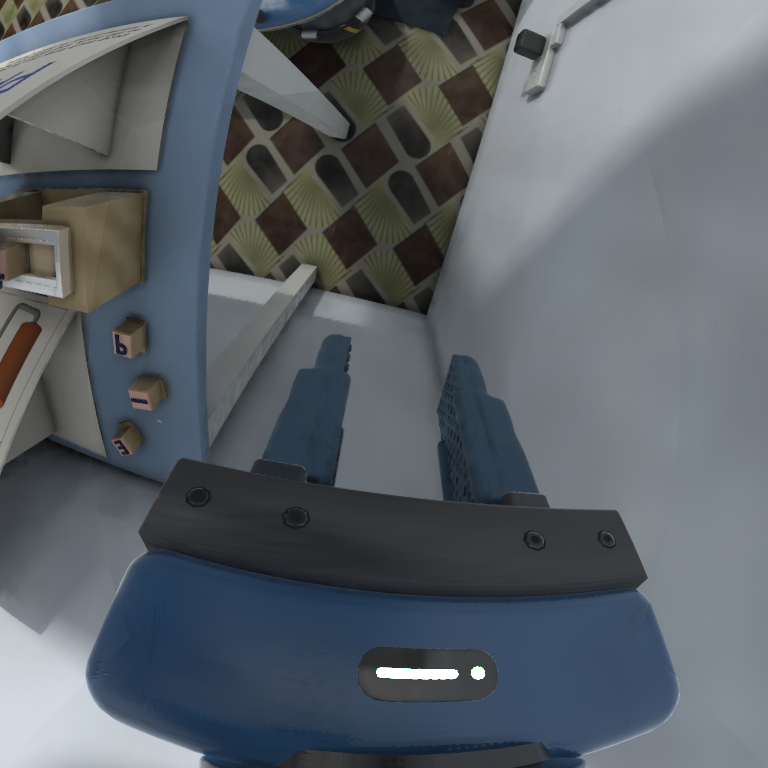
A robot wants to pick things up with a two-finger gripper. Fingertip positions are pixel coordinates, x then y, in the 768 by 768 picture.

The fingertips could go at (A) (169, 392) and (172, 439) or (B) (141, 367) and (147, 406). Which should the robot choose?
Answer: B

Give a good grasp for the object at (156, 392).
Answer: [[151, 363], [151, 412]]

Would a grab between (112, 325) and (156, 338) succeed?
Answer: Yes

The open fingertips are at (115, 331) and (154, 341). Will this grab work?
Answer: Yes

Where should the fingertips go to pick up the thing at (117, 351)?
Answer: [[111, 336], [158, 332]]

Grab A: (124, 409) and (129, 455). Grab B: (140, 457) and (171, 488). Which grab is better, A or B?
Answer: A

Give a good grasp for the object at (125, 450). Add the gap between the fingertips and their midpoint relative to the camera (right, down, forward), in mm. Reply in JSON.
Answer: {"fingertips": [[119, 418], [139, 451]], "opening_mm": 43, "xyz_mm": [-263, 53, 325]}

